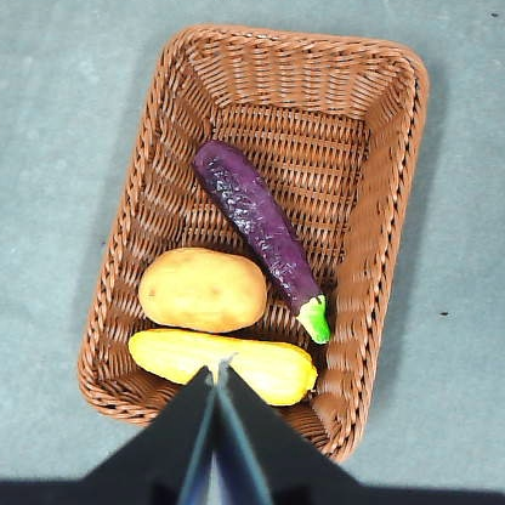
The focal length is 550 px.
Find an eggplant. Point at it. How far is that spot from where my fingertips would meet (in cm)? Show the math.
Where the fingertips would meet: at (222, 376), depth ≈ 13.4 cm
Eggplant: at (231, 181), depth ≈ 39.5 cm
Forward = object depth - fingertip depth = 39.5 - 13.4 = 26.1 cm
Right of the fingertips ≈ 0.6 cm
Down from the fingertips ≈ -9.1 cm
Straight-line distance = √(forward² + right² + down²) = √(26.1² + 0.6² + (-9.1)²) = 27.6 cm
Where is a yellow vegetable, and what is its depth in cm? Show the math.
Position in the image: (277, 369)
Opposite edges: (133, 355), (316, 378)
Apparent size = √((316 - 133)² + (378 - 355)²) = 184 px
Actual size ≈ 13.0 cm
Distance from the camera = focal length · actual size / apparent size = 550 · 13.0 / 184 = 38.9 cm
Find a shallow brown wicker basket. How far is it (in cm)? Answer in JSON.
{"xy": [323, 109], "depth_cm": 43.4}
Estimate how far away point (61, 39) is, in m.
0.506
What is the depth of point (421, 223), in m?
0.418
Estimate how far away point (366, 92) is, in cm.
40.9
